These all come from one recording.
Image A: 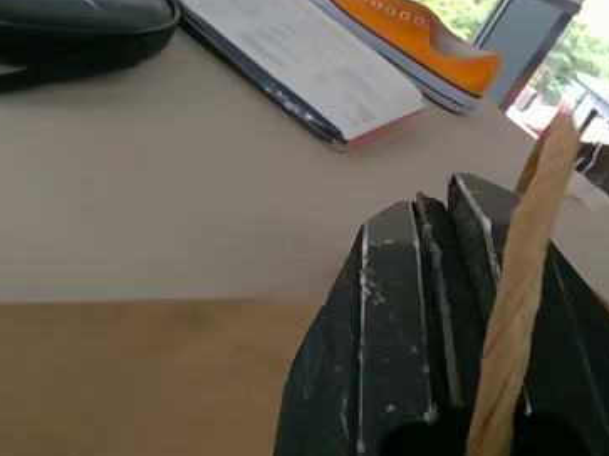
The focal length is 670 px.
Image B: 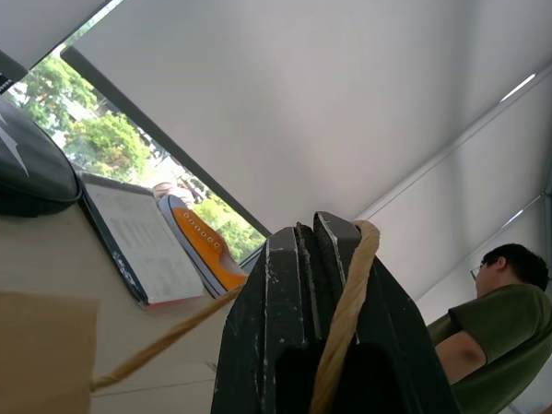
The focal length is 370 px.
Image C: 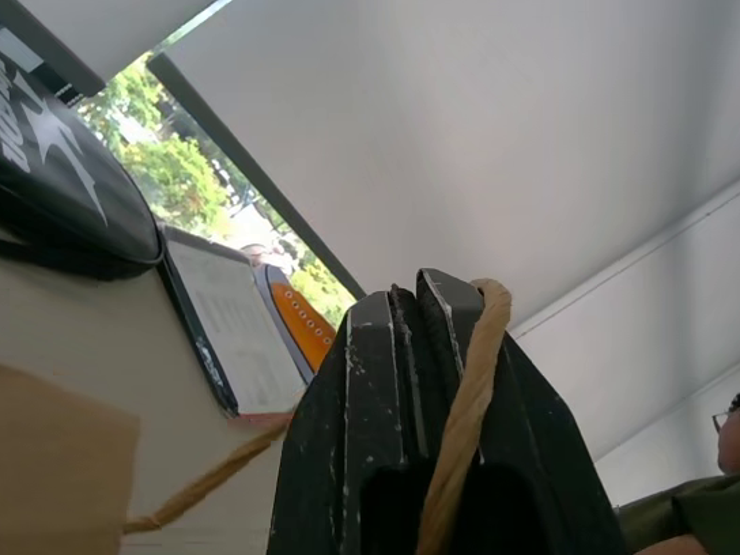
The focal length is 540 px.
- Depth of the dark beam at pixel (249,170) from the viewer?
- 34.6 in.
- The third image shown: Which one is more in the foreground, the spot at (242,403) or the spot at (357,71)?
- The spot at (242,403).
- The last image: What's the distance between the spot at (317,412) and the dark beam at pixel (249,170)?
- 33.9 in.
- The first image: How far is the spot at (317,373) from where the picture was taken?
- 2.5 in.
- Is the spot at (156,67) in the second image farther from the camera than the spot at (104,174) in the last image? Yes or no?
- Yes.
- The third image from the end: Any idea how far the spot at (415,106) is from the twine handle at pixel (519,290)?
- 22.2 in.
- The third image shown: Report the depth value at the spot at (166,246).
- 22.0 in.
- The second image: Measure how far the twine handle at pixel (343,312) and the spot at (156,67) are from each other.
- 31.9 in.
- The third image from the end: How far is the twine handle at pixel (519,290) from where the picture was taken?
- 2.4 in.
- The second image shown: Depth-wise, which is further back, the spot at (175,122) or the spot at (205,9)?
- The spot at (175,122).
